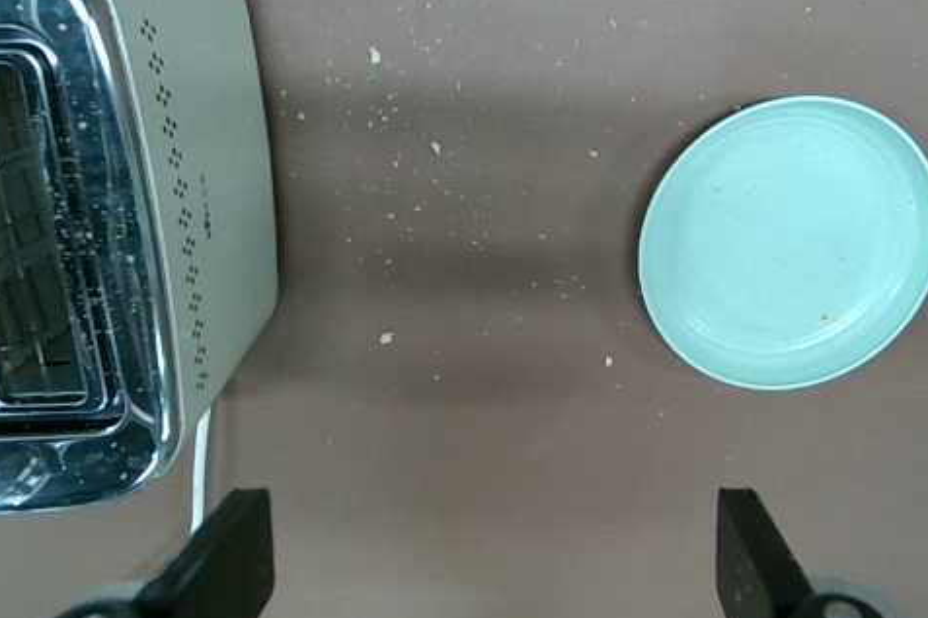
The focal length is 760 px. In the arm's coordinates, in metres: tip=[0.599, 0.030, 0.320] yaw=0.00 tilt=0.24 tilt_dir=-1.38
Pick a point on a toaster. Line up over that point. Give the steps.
Toaster: pixel (98, 260)
Where the gripper would land: (502, 150)
Gap right in the image ≈ -0.155 m
Gap up in the image ≈ 0.006 m (as if seen from straight overhead; perspective puts the point's pixel below the landing spot)
Image right, in the arm's axes = (cos(yaw), sin(yaw)) = (cos(0.00), sin(0.00)) = (1.000, 0.000)
Image up, in the arm's axes = (-sin(yaw), cos(yaw)) = (0.000, 1.000)
Move = gap right × image right + gap up × image up = -0.155 × (1.000, 0.000) + 0.006 × (0.000, 1.000) = (-0.155, 0.006) m
Goal = tip + move = (0.599, 0.030) + (-0.155, 0.006) = (0.444, 0.036) m
Distance to move = √((-0.155)² + 0.006²) = 0.155 m
Lined up already (within 0.02 m)? 0.155 ≥ 0.02, so no
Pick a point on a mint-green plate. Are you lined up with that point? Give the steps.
Mint-green plate: pixel (796, 225)
Where the gripper would land: (502, 150)
Gap right in the image ≈ 0.191 m
Gap up in the image ≈ -0.055 m
Image right, in the arm's axes = (cos(yaw), sin(yaw)) = (cos(0.00), sin(0.00)) = (1.000, 0.000)
Image up, in the arm's axes = (-sin(yaw), cos(yaw)) = (0.000, 1.000)
Move = gap right × image right + gap up × image up = 0.191 × (1.000, 0.000) + (-0.055) × (0.000, 1.000) = (0.191, -0.055) m
Goal = tip + move = (0.599, 0.030) + (0.191, -0.055) = (0.790, -0.025) m
Distance to move = √(0.191² + (-0.055)²) = 0.199 m
Lined up (within 0.02 m)? 0.199 ≥ 0.02, so no
